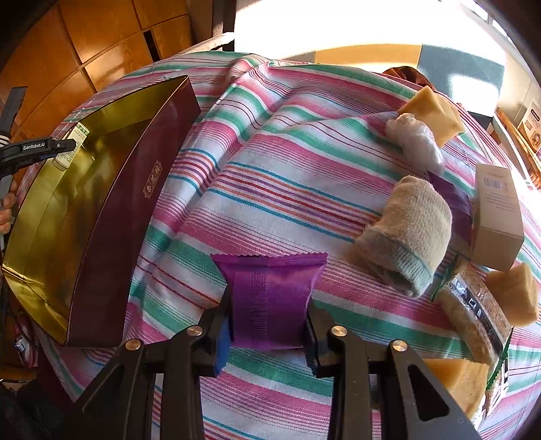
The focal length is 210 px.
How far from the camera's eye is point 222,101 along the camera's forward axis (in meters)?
0.196

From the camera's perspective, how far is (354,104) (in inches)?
8.24

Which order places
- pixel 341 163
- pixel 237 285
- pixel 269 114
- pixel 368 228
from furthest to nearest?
pixel 269 114 > pixel 341 163 > pixel 368 228 > pixel 237 285

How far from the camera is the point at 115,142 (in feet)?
0.734

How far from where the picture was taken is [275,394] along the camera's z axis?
0.327 ft

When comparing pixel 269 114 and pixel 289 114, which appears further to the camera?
pixel 269 114

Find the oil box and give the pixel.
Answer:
[79, 134]

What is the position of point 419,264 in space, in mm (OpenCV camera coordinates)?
(88, 16, 95)

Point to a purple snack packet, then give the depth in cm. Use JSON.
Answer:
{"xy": [271, 298], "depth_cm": 8.8}

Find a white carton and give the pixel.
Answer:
(497,213)

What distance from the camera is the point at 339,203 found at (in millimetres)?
151

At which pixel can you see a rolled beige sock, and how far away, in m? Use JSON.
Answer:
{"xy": [409, 234], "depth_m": 0.099}

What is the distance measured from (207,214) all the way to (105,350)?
0.474 ft

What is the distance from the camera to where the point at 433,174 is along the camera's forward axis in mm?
143

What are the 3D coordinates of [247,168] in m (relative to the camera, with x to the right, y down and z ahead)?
(-0.015, -0.056, 0.165)

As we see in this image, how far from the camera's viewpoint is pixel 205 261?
0.135m

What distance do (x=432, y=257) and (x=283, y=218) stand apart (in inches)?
4.12

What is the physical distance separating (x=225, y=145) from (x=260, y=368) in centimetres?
18.5

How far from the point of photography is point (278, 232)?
0.469 ft

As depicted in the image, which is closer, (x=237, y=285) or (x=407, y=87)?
(x=237, y=285)

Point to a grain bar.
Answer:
(473, 315)

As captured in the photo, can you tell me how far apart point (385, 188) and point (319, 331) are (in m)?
0.140
